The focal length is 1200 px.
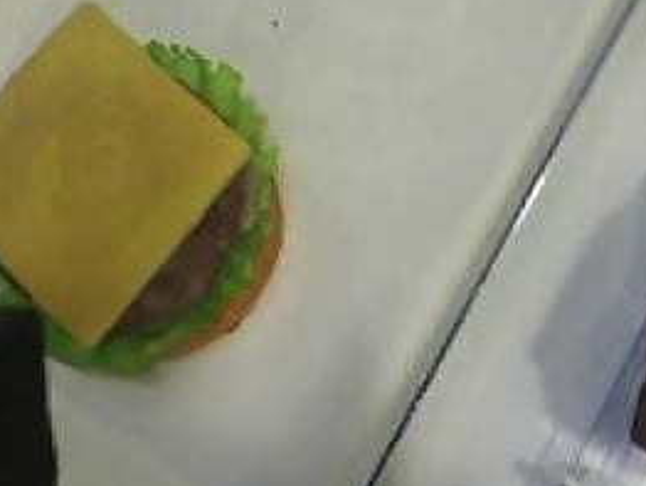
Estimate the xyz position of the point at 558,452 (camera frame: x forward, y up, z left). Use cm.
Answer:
(37.9, -6.5, -7.4)

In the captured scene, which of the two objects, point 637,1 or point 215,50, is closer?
point 637,1

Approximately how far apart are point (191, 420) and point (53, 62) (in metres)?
0.131

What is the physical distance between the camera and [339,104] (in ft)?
1.420

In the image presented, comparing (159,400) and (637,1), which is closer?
(637,1)

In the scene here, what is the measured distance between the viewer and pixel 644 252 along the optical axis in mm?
382

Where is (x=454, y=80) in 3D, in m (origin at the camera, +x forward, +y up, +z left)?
(0.419, 0.057, -0.046)

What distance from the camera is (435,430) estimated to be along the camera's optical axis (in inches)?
15.56

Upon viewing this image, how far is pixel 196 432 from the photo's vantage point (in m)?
0.425

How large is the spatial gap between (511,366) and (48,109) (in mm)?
178

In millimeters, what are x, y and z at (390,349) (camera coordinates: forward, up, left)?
(405, -35, -23)

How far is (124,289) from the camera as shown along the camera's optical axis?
391 mm

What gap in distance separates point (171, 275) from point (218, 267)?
0.051ft

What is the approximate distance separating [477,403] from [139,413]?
0.396 ft

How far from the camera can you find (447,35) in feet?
1.389

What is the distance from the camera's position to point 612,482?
37.1cm

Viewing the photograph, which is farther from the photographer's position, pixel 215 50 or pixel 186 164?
pixel 215 50

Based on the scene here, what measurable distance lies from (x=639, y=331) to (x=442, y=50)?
121 mm

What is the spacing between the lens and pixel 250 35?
452 millimetres

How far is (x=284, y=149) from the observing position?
0.436m

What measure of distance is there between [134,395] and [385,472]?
9.6 cm
